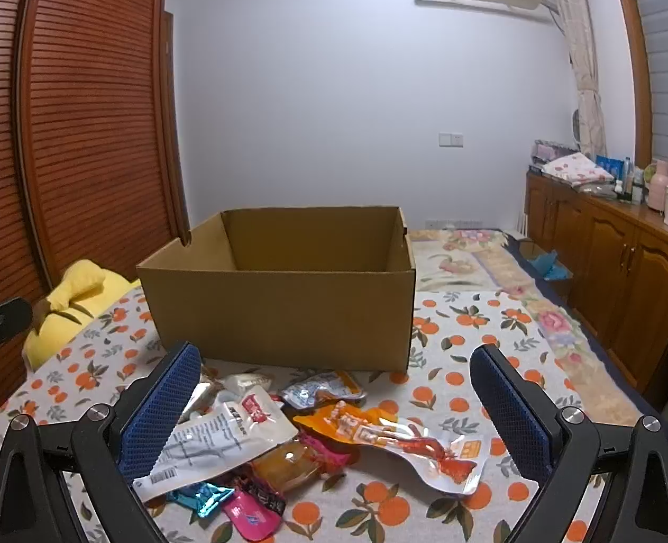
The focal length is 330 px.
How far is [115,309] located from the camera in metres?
0.47

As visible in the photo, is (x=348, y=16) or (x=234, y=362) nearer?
(x=234, y=362)

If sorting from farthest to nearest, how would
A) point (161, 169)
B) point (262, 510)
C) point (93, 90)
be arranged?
1. point (161, 169)
2. point (93, 90)
3. point (262, 510)

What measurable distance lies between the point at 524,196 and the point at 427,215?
747 mm

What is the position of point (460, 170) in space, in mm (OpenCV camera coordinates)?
(851, -667, 1997)

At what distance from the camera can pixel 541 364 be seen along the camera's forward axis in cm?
30.6

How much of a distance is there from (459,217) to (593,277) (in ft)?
3.51

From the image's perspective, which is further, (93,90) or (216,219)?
(93,90)

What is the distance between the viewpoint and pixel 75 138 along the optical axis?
2.276 ft

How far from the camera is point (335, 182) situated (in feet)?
7.02

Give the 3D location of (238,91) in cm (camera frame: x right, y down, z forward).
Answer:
(-66.4, -122.3, 192.6)

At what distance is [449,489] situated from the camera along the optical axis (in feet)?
0.60

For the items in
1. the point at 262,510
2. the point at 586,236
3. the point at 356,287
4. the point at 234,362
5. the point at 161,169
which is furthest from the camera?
the point at 586,236

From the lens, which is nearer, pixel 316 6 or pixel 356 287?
pixel 356 287

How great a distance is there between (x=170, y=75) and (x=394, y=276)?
94.60 inches

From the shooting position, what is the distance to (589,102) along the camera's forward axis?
1299 mm

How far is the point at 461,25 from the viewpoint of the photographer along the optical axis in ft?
5.12

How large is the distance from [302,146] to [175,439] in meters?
2.07

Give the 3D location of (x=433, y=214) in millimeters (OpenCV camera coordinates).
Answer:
(690, -387, 2153)

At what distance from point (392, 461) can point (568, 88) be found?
2.56 m

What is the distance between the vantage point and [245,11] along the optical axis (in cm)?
166.0

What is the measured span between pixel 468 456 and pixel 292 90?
2.18m

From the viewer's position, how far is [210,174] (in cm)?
220.1
